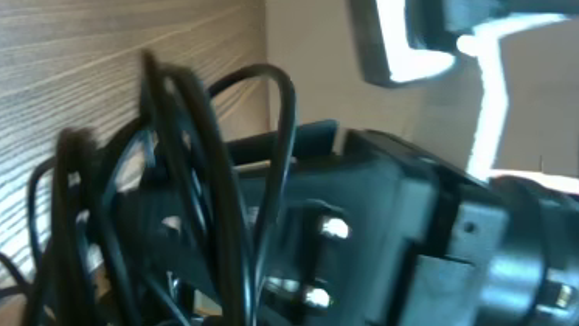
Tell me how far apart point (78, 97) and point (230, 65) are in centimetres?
32.5

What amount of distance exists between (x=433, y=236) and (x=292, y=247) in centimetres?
3.9

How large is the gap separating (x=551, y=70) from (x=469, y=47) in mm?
676

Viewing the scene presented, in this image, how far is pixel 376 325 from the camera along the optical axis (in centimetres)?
14.5

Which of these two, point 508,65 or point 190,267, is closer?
point 190,267

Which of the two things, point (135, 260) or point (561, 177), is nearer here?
point (135, 260)

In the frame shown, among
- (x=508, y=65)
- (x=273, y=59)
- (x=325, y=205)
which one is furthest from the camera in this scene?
(x=273, y=59)

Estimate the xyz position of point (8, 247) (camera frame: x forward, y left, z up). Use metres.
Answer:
(0.348, 0.205, -0.062)

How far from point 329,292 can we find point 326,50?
71.3cm

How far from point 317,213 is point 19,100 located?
0.29 meters

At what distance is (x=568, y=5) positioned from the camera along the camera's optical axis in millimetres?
155

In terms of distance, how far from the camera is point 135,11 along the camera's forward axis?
1.553 ft

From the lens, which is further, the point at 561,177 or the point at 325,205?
the point at 561,177

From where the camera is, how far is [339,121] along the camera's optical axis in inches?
34.11

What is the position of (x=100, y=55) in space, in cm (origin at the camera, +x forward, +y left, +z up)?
(43.0, 16.7, 9.5)

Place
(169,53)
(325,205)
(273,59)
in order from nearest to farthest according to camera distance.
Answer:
(325,205)
(169,53)
(273,59)

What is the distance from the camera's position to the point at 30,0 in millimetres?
347

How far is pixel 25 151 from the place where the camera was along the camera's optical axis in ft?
1.17

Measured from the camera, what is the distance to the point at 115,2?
1.453 ft

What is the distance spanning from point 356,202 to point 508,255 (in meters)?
0.06

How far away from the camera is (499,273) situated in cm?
16.6

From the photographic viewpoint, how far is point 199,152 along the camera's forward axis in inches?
4.37

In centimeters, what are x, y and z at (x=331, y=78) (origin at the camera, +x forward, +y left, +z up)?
(83.8, -6.6, 13.9)
